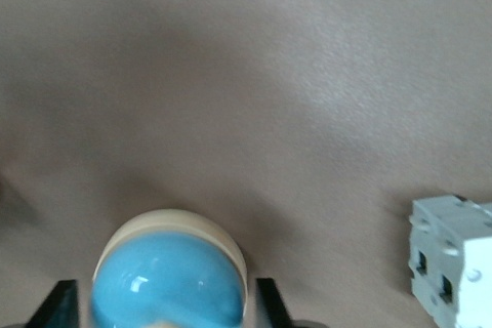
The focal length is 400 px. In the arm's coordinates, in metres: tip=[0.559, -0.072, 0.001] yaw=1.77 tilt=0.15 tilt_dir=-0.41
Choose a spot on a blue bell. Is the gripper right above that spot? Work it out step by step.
Blue bell: pixel (169, 306)
Spot straight below the gripper: (165, 293)
Gap right in the image ≈ 0.005 m
Gap up in the image ≈ 0.014 m (measured parallel to the ground, though from here the point appears below the landing spot)
Image right, in the arm's axes = (cos(yaw), sin(yaw)) = (cos(1.77), sin(1.77)) = (-0.198, 0.980)
Image up, in the arm's axes = (-sin(yaw), cos(yaw)) = (-0.980, -0.198)
Move = gap right × image right + gap up × image up = 0.005 × (-0.198, 0.980) + 0.014 × (-0.980, -0.198) = (-0.015, 0.002) m
Target = tip + move = (0.559, -0.072) + (-0.015, 0.002) = (0.544, -0.070) m
Distance to move = √((-0.015)² + 0.002²) = 0.015 m
Lined up (within 0.02 m)? 0.015 < 0.02, so yes
